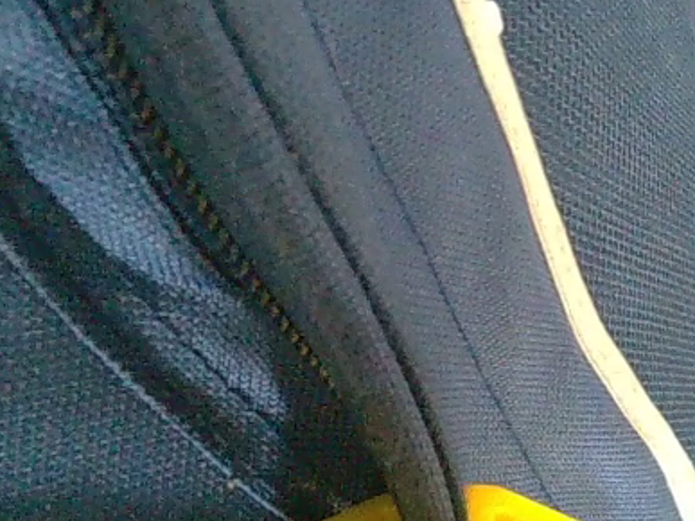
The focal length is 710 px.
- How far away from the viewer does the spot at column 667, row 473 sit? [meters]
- Approximately 0.133 m
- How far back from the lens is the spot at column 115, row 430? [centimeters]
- Approximately 7.8 cm
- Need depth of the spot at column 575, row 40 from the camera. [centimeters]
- Approximately 11.8 cm
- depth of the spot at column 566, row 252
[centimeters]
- Approximately 11.7 cm
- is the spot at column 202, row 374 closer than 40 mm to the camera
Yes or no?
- No
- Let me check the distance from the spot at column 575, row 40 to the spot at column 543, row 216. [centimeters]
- Approximately 3.2 cm
